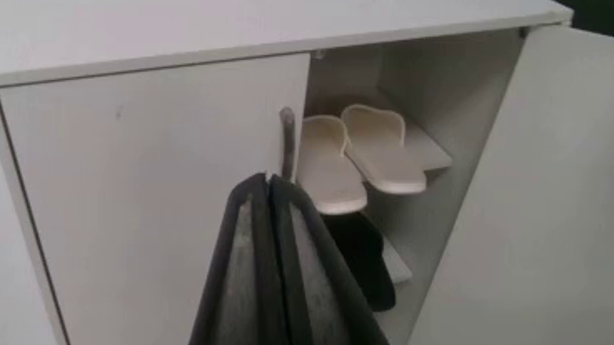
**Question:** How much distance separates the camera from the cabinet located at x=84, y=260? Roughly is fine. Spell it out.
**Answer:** four hundred fifty-three millimetres

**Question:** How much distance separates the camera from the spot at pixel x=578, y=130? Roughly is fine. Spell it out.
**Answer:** five hundred sixty-two millimetres

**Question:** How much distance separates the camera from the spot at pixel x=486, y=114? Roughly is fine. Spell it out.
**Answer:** six hundred twenty-two millimetres

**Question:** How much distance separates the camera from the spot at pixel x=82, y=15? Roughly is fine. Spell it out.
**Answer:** four hundred twenty-seven millimetres

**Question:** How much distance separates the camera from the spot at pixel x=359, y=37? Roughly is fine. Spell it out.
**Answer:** four hundred forty-three millimetres

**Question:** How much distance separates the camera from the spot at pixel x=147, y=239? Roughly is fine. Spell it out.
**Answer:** four hundred seventy-two millimetres

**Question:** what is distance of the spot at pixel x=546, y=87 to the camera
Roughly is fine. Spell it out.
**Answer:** five hundred fifty-five millimetres

